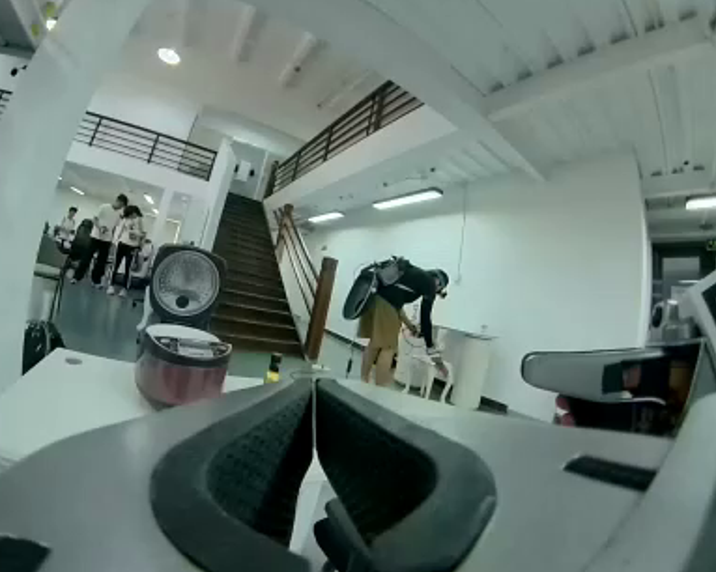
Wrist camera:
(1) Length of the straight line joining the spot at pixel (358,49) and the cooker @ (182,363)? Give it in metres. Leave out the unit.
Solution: 1.83
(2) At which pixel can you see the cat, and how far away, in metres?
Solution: no cat in this image
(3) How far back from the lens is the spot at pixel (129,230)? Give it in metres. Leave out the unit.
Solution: 3.51
